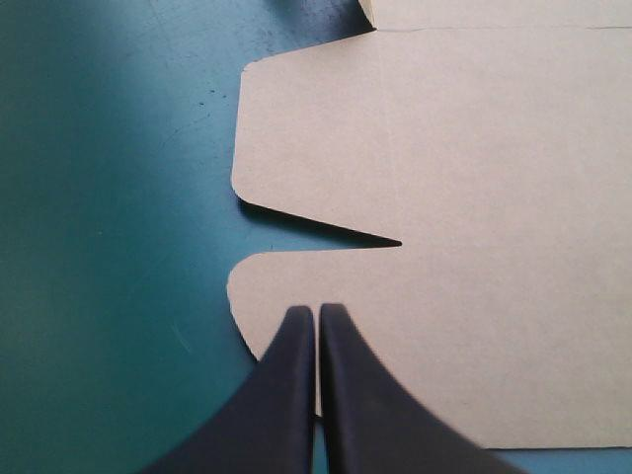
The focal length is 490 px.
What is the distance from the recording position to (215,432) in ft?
0.222

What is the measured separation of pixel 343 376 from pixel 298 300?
13.3 centimetres

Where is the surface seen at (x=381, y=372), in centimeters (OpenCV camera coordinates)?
(1.2, 2.8, 8.5)

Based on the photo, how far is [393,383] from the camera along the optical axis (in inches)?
3.23

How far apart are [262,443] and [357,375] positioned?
0.024 meters

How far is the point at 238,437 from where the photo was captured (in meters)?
0.066

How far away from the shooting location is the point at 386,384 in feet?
0.267

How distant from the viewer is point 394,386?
0.081 meters

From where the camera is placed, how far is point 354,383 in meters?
0.081

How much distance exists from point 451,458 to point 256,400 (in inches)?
1.21

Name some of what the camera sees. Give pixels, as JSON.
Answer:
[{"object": "narrow cut", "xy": [336, 232]}]

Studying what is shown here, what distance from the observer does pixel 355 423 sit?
0.228 feet

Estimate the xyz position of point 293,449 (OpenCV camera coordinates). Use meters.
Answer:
(-0.002, 0.030, 0.063)

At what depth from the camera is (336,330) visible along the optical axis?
0.330 feet
